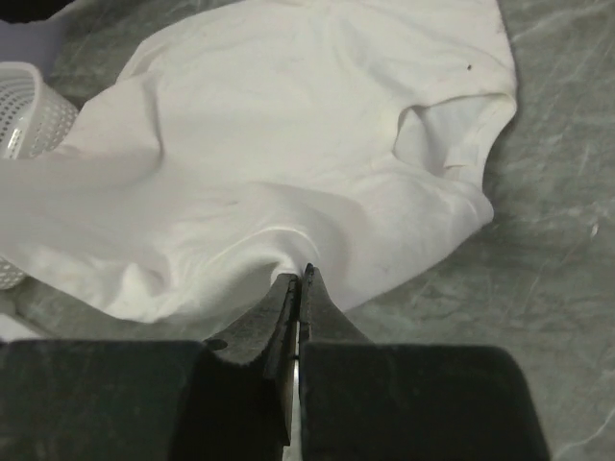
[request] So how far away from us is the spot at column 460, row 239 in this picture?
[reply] 27.8 centimeters from the camera.
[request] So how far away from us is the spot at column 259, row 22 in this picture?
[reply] 48.1 centimeters from the camera.
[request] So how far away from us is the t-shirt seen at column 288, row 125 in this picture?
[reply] 42.2 centimeters from the camera.
